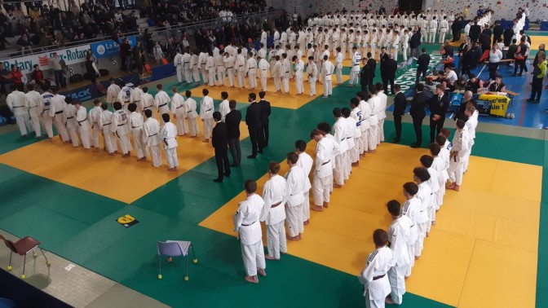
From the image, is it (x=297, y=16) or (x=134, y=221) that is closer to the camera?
(x=134, y=221)

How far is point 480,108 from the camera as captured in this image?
13492mm

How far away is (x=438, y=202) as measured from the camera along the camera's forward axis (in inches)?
334

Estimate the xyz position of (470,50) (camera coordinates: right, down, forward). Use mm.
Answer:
(7998, -4223, 16531)

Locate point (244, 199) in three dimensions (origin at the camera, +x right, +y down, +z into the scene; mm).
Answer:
(-692, 1053, 9469)

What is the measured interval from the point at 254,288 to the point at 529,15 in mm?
31726

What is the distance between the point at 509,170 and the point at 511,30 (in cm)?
1554

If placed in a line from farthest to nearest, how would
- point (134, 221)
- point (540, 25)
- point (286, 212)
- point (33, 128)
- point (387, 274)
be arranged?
point (540, 25)
point (33, 128)
point (134, 221)
point (286, 212)
point (387, 274)

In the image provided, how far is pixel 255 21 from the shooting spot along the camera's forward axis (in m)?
31.6

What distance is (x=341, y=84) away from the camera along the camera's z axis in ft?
59.5

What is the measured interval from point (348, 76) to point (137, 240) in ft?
46.1

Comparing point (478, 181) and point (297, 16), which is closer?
point (478, 181)

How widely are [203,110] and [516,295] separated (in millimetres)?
9009

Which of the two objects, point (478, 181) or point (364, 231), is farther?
point (478, 181)

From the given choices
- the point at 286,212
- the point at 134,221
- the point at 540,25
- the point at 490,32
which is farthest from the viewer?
the point at 540,25

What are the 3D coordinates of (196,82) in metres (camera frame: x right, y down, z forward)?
(-3.76, -3.45, 19.66)

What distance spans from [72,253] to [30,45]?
15.6 metres

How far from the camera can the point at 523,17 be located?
25.2 meters

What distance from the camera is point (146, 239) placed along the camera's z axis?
821 cm

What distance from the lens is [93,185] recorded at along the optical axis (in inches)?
417

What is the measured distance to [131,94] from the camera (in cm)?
1388

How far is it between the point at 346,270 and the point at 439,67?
15834mm

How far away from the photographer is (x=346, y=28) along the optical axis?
77.5ft
